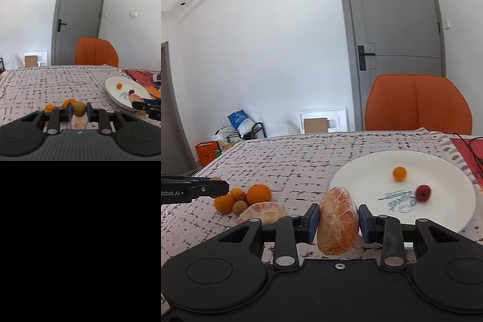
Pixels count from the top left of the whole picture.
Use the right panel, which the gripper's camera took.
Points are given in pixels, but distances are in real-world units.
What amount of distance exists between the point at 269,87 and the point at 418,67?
147.6 cm

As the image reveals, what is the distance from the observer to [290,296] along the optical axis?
0.135 ft

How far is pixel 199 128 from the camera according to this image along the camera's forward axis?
2.278 m

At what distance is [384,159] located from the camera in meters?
0.311

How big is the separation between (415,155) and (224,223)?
13.67 inches

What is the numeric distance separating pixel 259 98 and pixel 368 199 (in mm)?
1930

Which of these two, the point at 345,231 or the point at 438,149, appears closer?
the point at 345,231

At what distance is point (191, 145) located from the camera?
7.574ft

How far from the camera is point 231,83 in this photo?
1.852m

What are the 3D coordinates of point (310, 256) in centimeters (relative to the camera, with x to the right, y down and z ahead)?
(-1.5, 11.2, 19.8)

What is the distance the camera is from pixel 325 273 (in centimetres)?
5.2

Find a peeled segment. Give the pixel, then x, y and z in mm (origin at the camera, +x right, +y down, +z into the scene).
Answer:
(338, 223), at (10, 41, 116)

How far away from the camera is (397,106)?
687mm

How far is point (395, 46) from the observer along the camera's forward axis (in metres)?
1.299

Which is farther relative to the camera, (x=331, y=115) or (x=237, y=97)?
(x=237, y=97)

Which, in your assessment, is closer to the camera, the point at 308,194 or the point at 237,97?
the point at 308,194

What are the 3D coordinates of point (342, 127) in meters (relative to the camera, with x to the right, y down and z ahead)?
(0.192, -0.330, 1.764)

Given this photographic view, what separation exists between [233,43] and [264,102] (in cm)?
83.8
